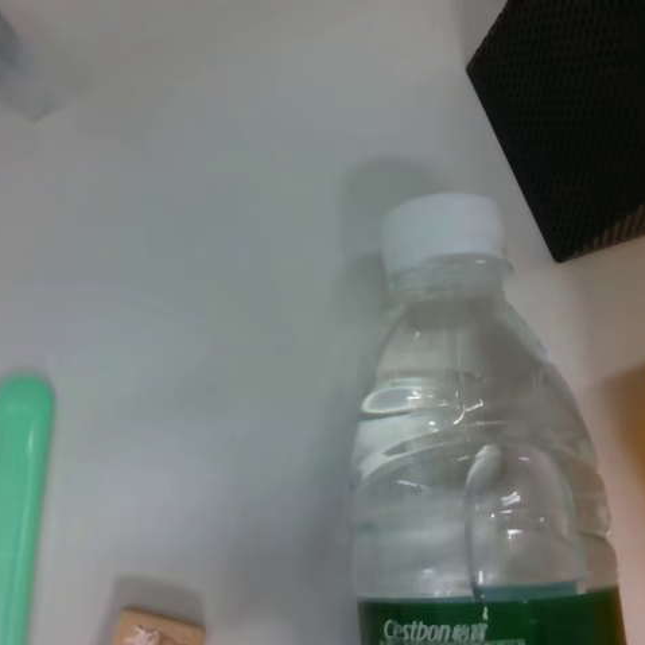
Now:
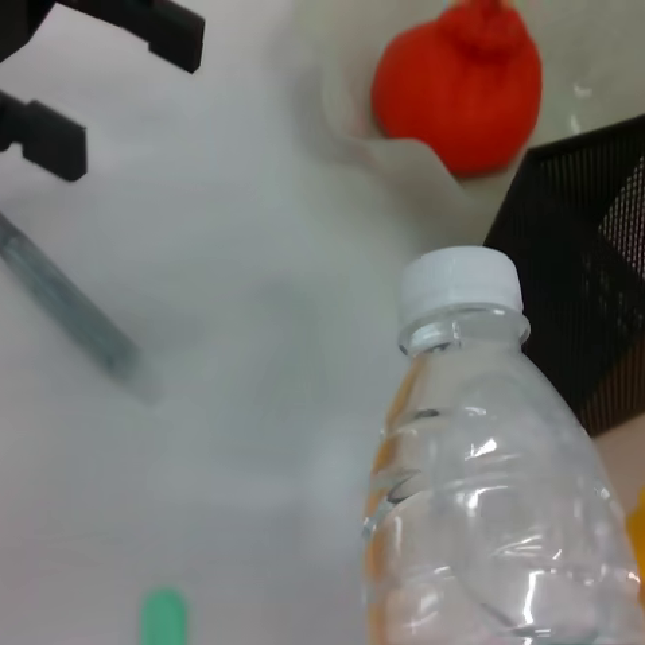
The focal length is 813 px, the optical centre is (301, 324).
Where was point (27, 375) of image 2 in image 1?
out of view
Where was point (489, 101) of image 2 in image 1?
out of view
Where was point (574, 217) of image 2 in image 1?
out of view
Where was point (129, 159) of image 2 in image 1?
out of view
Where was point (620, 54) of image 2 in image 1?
out of view
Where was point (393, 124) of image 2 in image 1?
out of view
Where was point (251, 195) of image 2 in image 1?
out of view
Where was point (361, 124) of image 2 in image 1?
out of view
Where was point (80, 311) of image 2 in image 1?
out of view
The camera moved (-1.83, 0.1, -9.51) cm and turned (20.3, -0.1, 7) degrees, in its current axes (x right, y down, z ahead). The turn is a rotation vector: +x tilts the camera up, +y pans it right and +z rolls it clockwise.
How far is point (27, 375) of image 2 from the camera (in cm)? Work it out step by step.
Match in image 1: out of view, so can't triangulate
Depth by eye: about 34.0 cm
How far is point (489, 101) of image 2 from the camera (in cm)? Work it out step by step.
Match in image 1: out of view, so can't triangulate
Depth by eye: about 40.0 cm
